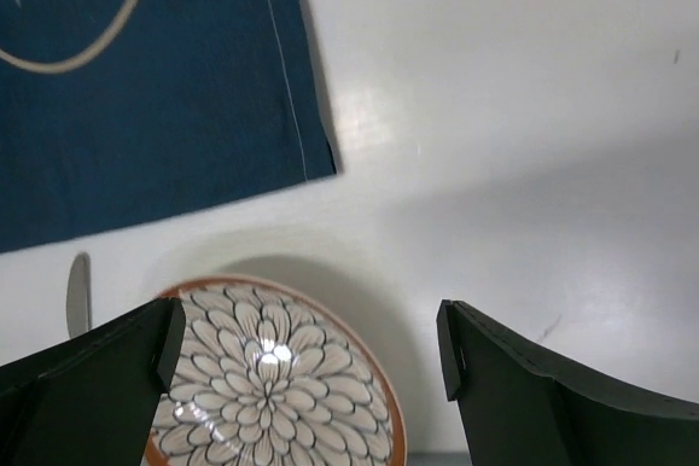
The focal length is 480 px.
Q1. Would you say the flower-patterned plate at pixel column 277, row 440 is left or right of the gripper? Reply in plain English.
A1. I'm going with left.

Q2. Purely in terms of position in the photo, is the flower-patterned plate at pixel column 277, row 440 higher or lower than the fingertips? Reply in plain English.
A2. In the photo, the flower-patterned plate at pixel column 277, row 440 appears lower than the fingertips.

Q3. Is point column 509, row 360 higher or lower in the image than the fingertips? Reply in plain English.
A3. Point column 509, row 360 is lower in the image.

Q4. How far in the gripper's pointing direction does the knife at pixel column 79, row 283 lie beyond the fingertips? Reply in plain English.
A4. Approx. 135 millimeters.

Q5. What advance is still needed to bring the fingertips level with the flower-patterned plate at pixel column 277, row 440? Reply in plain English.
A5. Approx. 34 millimeters.

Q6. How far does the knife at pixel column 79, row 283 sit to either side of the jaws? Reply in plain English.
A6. 190 millimeters left, approximately.

